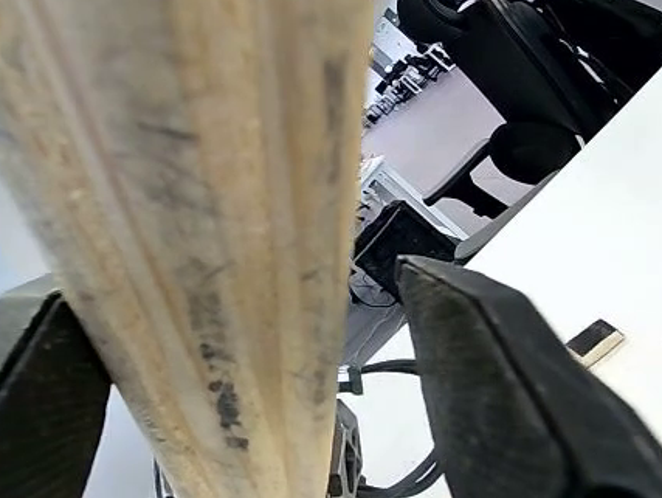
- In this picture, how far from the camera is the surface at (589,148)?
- around 0.679 m
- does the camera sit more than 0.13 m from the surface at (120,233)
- no
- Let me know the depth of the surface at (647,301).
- around 0.400 m
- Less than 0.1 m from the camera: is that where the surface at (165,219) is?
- yes
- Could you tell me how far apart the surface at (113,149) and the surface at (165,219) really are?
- around 0.011 m
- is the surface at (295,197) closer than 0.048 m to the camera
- no
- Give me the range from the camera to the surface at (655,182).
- around 0.505 m
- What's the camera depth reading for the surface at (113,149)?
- around 0.052 m
